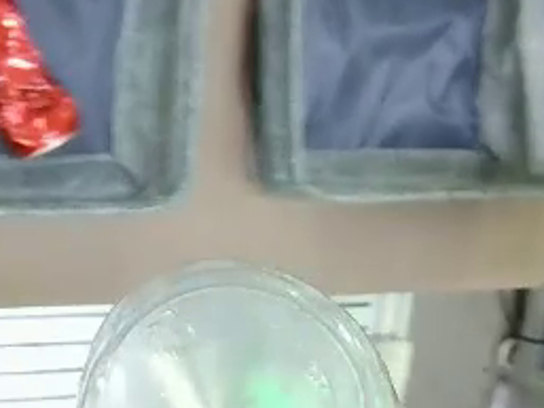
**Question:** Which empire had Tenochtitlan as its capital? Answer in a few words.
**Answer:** The Aztec Empire

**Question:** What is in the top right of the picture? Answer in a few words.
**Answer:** An empty fabric-lined bin

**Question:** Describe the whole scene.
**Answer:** Two grey bins with dark blue lining sit side by side on a brown surface, and the left one holds a shiny, crumpled red item. A clear, round object is close to the camera at the bottom. Behind it, beyond the edge of the surface, are some white slats and a dark cable.

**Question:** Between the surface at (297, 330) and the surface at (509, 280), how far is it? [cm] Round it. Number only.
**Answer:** 76

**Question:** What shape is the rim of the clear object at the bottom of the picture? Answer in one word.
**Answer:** Round

